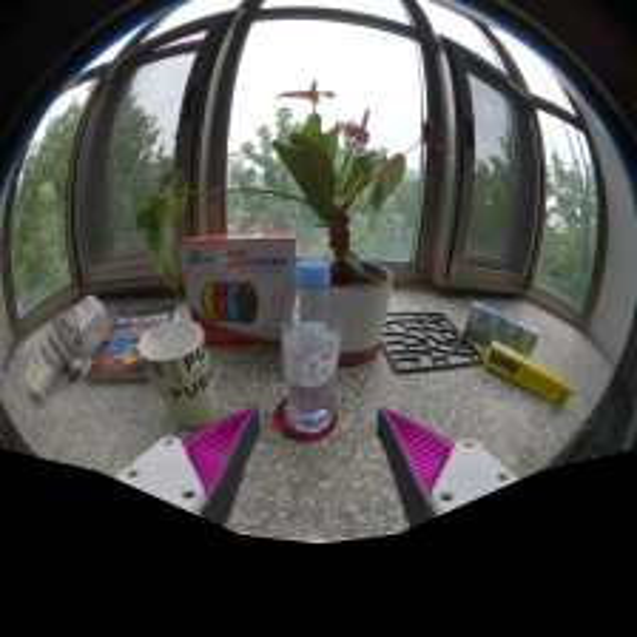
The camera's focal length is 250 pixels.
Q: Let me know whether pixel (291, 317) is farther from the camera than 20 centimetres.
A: yes
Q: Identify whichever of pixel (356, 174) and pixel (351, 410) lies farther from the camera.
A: pixel (356, 174)
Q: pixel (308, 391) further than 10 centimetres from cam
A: yes
